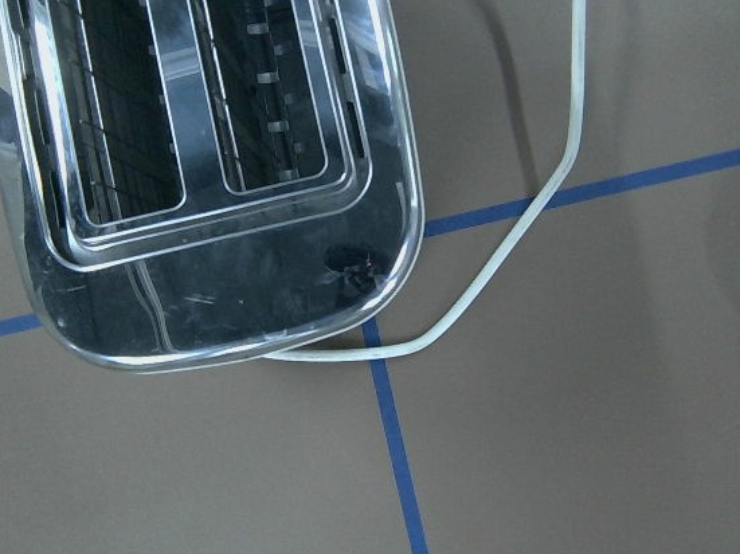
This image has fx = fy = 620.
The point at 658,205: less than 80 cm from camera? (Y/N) Y
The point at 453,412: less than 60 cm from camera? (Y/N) Y
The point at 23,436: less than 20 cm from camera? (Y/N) N
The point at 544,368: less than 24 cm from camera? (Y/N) N
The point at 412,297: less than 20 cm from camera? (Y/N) N
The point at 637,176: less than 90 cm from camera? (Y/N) Y
